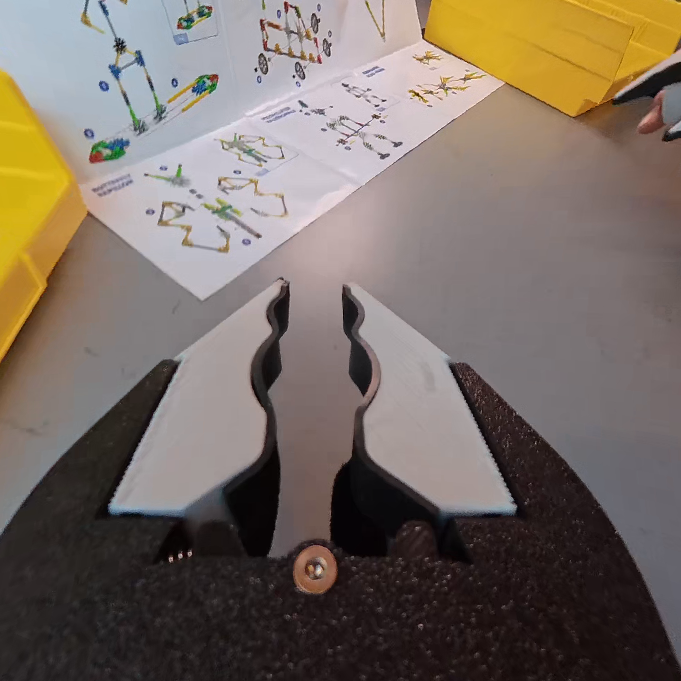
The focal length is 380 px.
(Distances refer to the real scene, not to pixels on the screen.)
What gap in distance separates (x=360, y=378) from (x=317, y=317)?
14.9 cm

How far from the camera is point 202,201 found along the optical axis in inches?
11.68

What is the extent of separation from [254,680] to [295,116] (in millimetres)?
447

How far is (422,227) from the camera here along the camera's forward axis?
32.7 centimetres

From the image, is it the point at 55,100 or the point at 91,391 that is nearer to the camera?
the point at 91,391

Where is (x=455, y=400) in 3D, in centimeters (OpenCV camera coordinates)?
(2.5, 1.3, 8.7)

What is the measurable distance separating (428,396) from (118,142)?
32.7 centimetres

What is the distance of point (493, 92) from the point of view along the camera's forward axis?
512 mm

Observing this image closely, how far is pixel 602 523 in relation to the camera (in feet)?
0.214

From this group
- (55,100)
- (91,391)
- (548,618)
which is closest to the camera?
(548,618)

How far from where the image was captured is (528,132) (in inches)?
18.22

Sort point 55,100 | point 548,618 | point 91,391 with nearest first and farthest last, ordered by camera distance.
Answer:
point 548,618 < point 91,391 < point 55,100

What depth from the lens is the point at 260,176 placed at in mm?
327

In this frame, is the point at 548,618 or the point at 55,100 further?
the point at 55,100

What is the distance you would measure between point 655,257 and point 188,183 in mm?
417

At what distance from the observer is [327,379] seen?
230mm

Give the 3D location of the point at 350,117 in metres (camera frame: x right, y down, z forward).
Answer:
(0.009, -0.245, 0.411)

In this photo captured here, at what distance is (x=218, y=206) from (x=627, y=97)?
0.325 m

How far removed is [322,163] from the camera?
0.354 m

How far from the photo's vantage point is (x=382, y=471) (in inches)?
2.80

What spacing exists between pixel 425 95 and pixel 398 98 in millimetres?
41

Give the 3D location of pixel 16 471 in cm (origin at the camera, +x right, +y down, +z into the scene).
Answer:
(-15.1, 6.0, 17.3)
